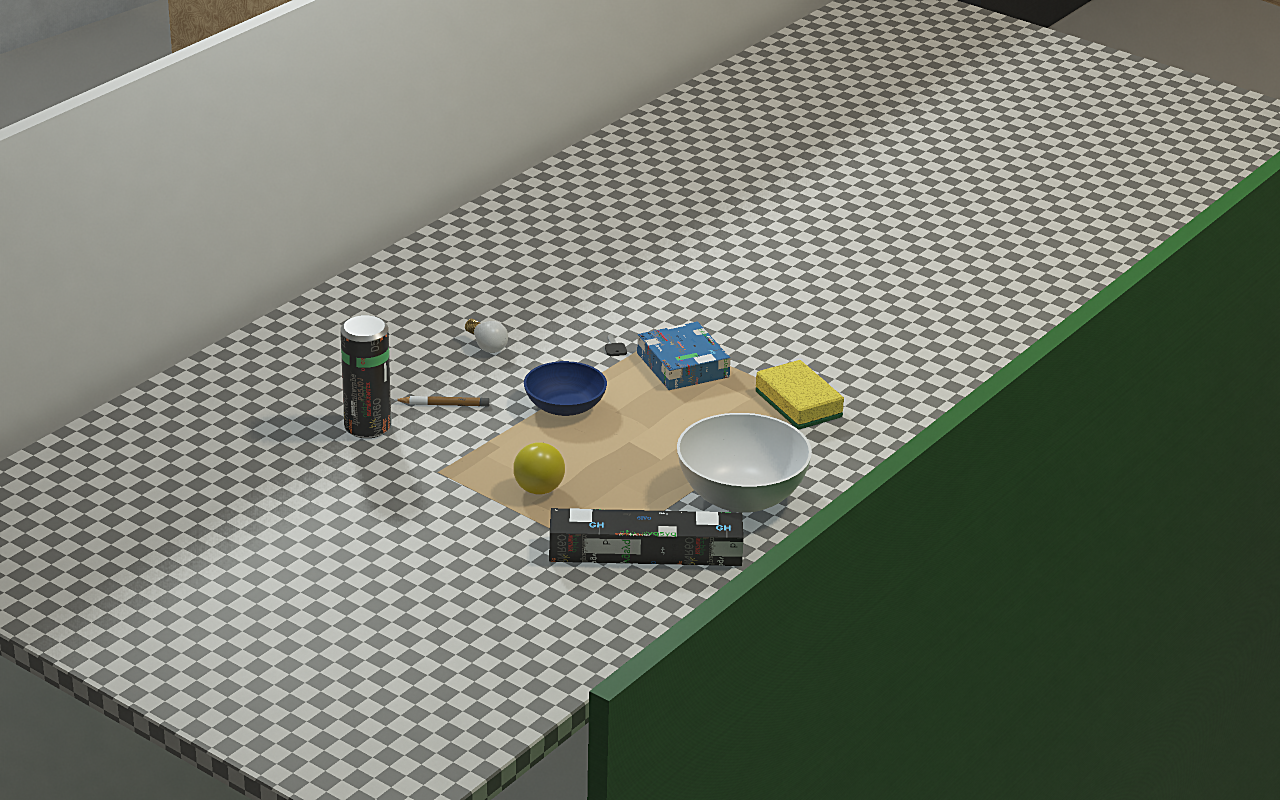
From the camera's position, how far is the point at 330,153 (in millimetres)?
3258

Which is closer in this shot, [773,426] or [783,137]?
[773,426]

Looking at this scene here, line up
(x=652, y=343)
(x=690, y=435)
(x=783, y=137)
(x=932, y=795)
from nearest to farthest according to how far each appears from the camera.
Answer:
(x=932, y=795) < (x=690, y=435) < (x=652, y=343) < (x=783, y=137)

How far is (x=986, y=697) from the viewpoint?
2769 mm

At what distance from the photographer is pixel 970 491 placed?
2550mm

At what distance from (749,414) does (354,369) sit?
0.440 m

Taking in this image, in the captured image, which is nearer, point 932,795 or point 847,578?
point 847,578

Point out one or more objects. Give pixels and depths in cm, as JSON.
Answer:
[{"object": "ball", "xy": [539, 468], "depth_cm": 287.4}, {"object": "sponge", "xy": [799, 394], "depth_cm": 304.6}]

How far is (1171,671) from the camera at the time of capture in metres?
3.233

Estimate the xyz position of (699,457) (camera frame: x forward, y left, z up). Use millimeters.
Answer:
(2934, -66, -63)

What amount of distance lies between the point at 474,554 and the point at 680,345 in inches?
17.72

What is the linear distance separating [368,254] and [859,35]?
952mm

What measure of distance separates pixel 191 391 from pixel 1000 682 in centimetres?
98.7

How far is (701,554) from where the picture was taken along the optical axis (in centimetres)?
279.8

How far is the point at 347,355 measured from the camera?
294.2 cm

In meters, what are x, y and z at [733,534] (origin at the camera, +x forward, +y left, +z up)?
(2.791, -0.098, -0.141)

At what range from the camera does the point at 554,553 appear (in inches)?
110.16

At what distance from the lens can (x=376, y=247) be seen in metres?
3.397
